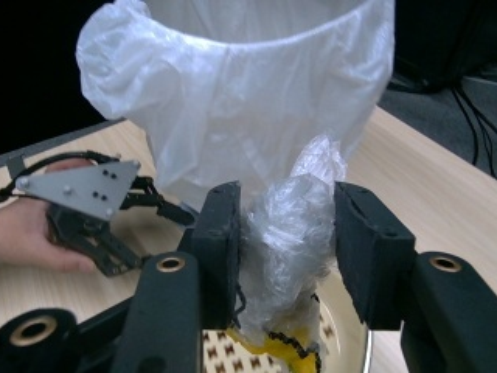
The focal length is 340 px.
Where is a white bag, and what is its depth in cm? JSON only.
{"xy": [238, 75], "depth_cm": 21.7}
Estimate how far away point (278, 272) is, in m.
0.093
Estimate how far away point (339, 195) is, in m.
0.097
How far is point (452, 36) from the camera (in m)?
1.447
